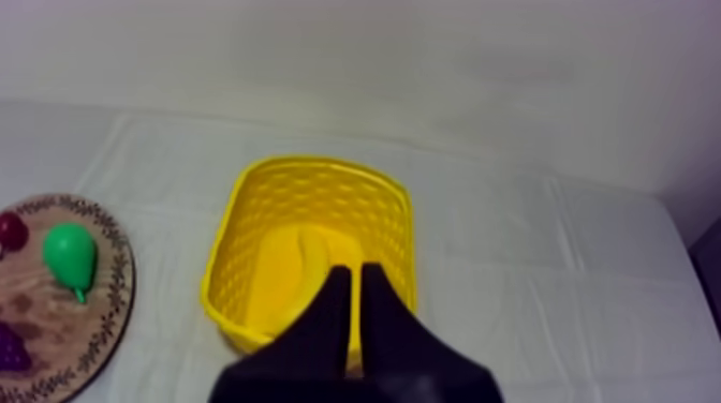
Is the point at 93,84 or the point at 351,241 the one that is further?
the point at 93,84

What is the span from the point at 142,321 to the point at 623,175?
31.14 inches

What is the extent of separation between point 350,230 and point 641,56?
51.0 cm

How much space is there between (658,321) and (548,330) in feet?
0.691

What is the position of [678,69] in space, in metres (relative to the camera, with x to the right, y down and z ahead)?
(0.502, -0.220, 0.522)

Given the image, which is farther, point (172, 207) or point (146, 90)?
point (146, 90)

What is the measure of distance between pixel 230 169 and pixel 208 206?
69mm

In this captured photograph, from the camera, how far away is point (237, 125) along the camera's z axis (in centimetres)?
60.8

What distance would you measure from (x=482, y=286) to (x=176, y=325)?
35.5cm

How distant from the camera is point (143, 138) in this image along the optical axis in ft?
1.826

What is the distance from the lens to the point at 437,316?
45.3 cm

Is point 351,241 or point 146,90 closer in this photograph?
point 351,241

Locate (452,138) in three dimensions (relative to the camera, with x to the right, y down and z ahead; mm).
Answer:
(124, -100, 635)

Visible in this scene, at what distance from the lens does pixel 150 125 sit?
577mm

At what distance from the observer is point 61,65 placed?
53.6 centimetres

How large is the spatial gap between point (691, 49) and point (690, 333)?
1.486 ft

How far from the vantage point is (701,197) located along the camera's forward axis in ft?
2.370

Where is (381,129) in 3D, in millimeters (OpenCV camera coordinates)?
(14, -112, 628)

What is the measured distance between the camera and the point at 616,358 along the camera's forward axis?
0.445 meters

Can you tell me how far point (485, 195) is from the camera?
1.975ft

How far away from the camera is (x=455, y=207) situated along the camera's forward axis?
22.60 inches
